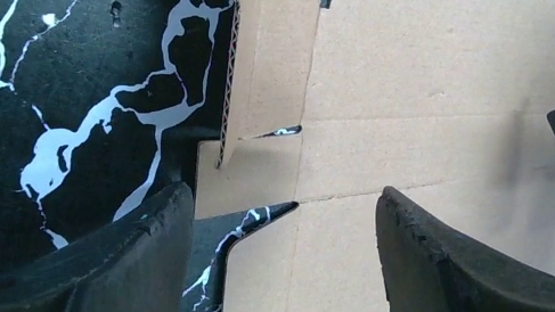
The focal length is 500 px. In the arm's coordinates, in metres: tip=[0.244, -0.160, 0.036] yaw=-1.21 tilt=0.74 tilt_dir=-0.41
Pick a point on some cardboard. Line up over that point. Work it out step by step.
Cardboard: pixel (417, 74)
Spot straight below the gripper: (248, 170)
Error right in the image ≈ 0.075 m
Error up in the image ≈ 0.023 m
Image right, in the arm's axes = (cos(yaw), sin(yaw)) = (cos(-1.21), sin(-1.21)) = (0.353, -0.936)
Image up, in the arm's axes = (-sin(yaw), cos(yaw)) = (0.936, 0.353)
Move = error right × image right + error up × image up = 0.075 × (0.353, -0.936) + 0.023 × (0.936, 0.353) = (0.048, -0.062) m
New position = tip + move = (0.244, -0.160) + (0.048, -0.062) = (0.292, -0.222) m
Distance to move = √(0.048² + (-0.062)²) = 0.078 m
Already lined up (within 0.02 m)? 0.078 ≥ 0.02, so no
